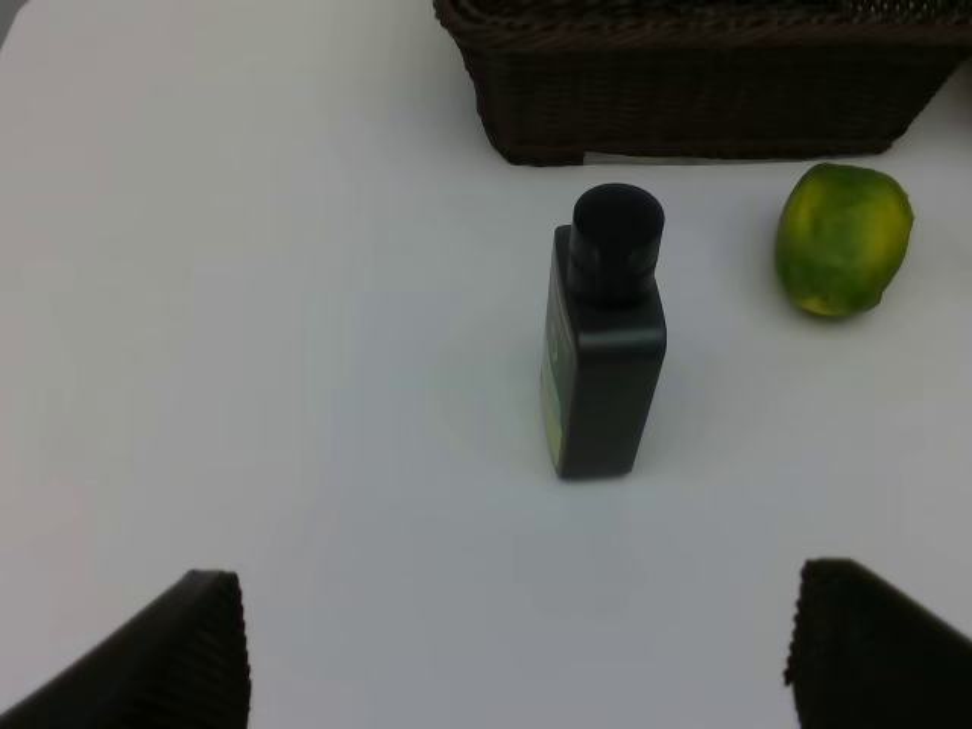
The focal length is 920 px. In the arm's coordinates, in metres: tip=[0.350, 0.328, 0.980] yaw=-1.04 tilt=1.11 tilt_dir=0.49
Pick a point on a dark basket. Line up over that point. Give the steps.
Dark basket: pixel (700, 91)
Going straight down, the gripper lands: below the image
Gap right in the image ~ 0.119 m
Gap up in the image ~ 0.363 m
Image right, in the arm's axes = (cos(yaw), sin(yaw)) = (cos(-1.04), sin(-1.04)) = (0.506, -0.862)
Image up, in the arm's axes = (-sin(yaw), cos(yaw)) = (0.862, 0.506)
Move = gap right * image right + gap up * image up = 0.119 * (0.506, -0.862) + 0.363 * (0.862, 0.506) = (0.373, 0.081) m
New position = tip + move = (0.350, 0.328) + (0.373, 0.081) = (0.723, 0.409) m
Distance to move = sqrt(0.373**2 + 0.081**2) = 0.382 m
Already lined up (within 0.02 m)? 0.382 >= 0.02, so no
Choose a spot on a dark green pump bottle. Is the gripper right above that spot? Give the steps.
Dark green pump bottle: pixel (603, 357)
Going straight down, the gripper lands: below the image
Gap right in the image ~ 0.048 m
Gap up in the image ~ 0.163 m
Image right, in the arm's axes = (cos(yaw), sin(yaw)) = (cos(-1.04), sin(-1.04)) = (0.506, -0.862)
Image up, in the arm's axes = (-sin(yaw), cos(yaw)) = (0.862, 0.506)
Move = gap right * image right + gap up * image up = 0.048 * (0.506, -0.862) + 0.163 * (0.862, 0.506) = (0.165, 0.041) m
New position = tip + move = (0.350, 0.328) + (0.165, 0.041) = (0.515, 0.369) m
Distance to move = sqrt(0.165**2 + 0.041**2) = 0.170 m
Lined up (within 0.02 m)? 0.170 >= 0.02, so no
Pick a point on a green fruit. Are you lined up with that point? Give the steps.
Green fruit: pixel (843, 240)
Going straight down, the gripper lands: below the image
Gap right in the image ~ 0.175 m
Gap up in the image ~ 0.266 m
Image right, in the arm's axes = (cos(yaw), sin(yaw)) = (cos(-1.04), sin(-1.04)) = (0.506, -0.862)
Image up, in the arm's axes = (-sin(yaw), cos(yaw)) = (0.862, 0.506)
Move = gap right * image right + gap up * image up = 0.175 * (0.506, -0.862) + 0.266 * (0.862, 0.506) = (0.318, -0.016) m
New position = tip + move = (0.350, 0.328) + (0.318, -0.016) = (0.668, 0.312) m
Distance to move = sqrt(0.318**2 + (-0.016)**2) = 0.318 m
Lined up (within 0.02 m)? 0.318 >= 0.02, so no
